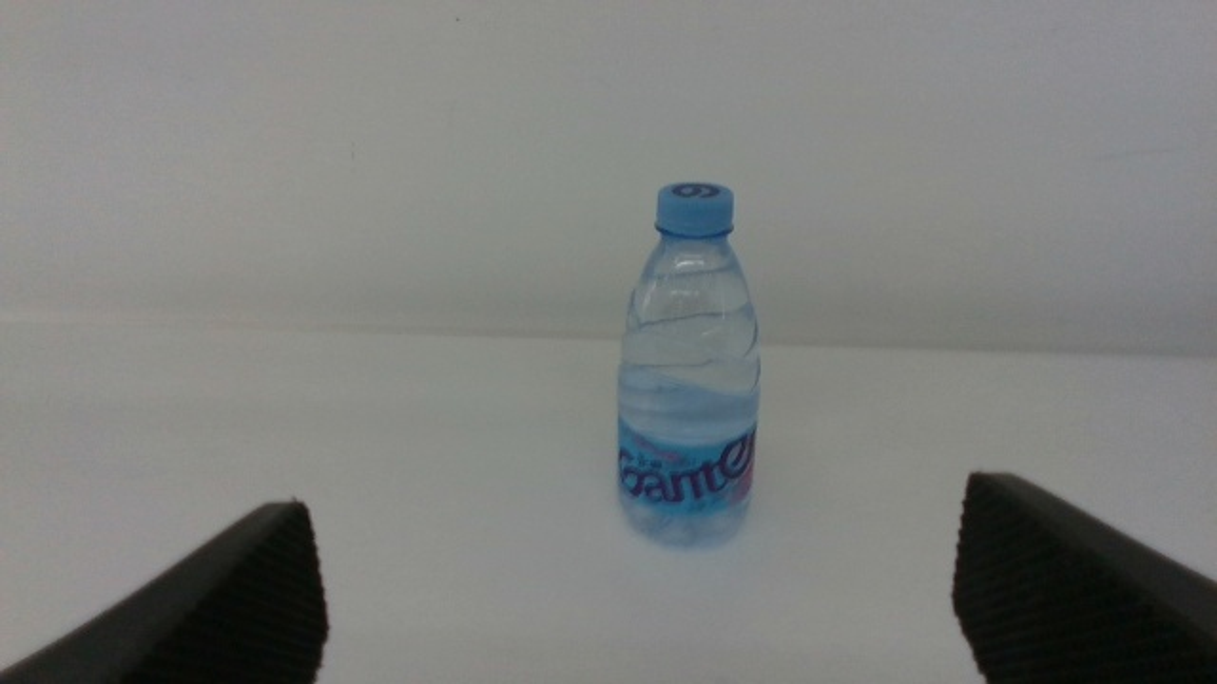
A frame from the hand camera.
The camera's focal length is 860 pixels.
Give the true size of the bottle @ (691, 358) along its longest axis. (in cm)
It's about 16.2 centimetres long.
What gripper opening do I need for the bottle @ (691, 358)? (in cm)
Best guess: 5.8 centimetres.
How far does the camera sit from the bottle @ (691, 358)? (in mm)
349 millimetres.
